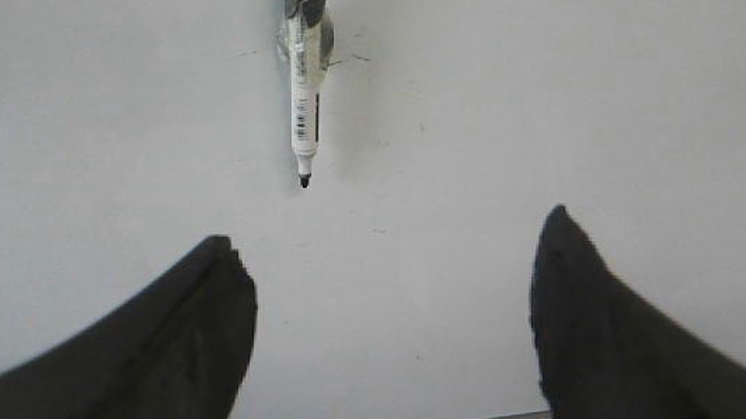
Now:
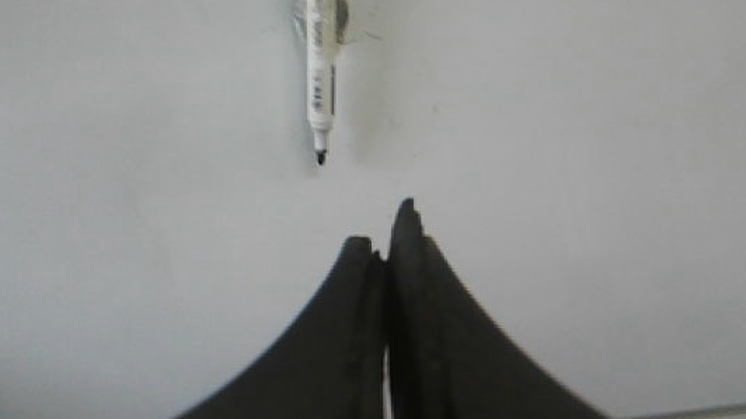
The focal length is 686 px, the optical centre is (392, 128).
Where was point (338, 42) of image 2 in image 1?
[323, 69]
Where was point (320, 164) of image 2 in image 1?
[304, 187]
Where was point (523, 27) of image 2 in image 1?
[514, 49]
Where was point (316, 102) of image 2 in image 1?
[299, 131]
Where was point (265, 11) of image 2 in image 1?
[246, 34]
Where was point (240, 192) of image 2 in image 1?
[223, 212]
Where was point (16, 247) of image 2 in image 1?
out of view
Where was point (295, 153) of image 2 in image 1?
[277, 174]
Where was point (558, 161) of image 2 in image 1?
[544, 179]
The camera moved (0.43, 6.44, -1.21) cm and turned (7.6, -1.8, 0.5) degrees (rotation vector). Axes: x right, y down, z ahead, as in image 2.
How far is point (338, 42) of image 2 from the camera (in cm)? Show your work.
In image 1: (323, 69)
Lens distortion: small
Without the rotation = (323, 69) rotated by (-7.6, 1.8, -0.5) degrees = (345, 161)
Disparity in y = 161 - 42 = 119 px
Pixels from centre = 161 - 128 = 33 px
Depth = (focal length * move down - pixels from centre * move ahead) / disparity = (686 * 6.44 - 33 * (-1.21)) / 119 = (4417.84 - (-39.93)) / 119 = 4457.77 / 119 = 37.5 cm
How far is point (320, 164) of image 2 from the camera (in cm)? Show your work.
In image 1: (304, 187)
Lens distortion: small
Without the rotation = (304, 187) rotated by (-7.6, 1.8, -0.5) degrees = (325, 281)
Disparity in y = 281 - 164 = 117 px
Pixels from centre = 281 - 128 = 153 px
Depth = (focal length * move down - pixels from centre * move ahead) / disparity = (686 * 6.44 - 153 * (-1.21)) / 117 = (4417.84 - (-185.13)) / 117 = 4602.97 / 117 = 39.3 cm
